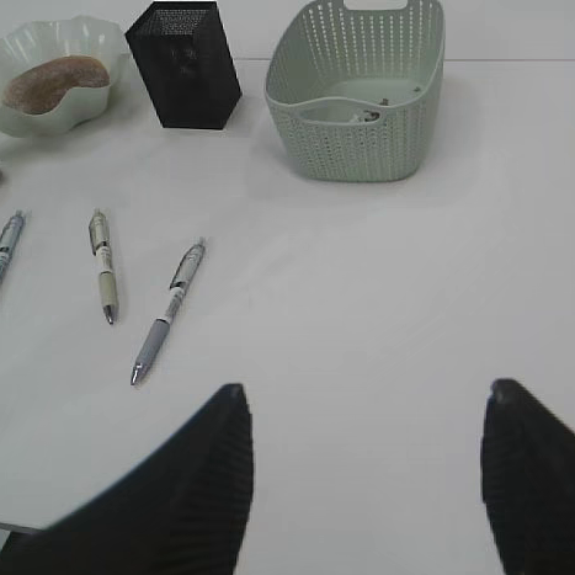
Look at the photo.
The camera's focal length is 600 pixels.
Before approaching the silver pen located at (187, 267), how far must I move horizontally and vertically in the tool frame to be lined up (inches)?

Left 6 in, down 5 in

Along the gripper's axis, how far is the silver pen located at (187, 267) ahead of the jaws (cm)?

37 cm

